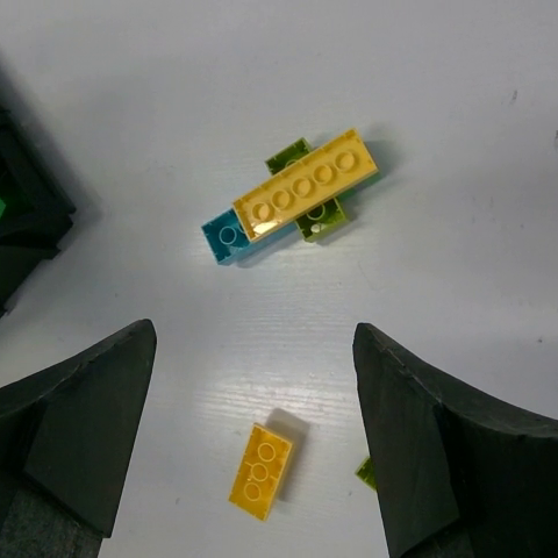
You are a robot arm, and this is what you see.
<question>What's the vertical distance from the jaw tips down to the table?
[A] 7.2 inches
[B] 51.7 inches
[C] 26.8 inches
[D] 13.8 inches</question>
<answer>A</answer>
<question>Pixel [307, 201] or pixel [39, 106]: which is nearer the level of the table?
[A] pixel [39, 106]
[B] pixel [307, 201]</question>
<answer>A</answer>
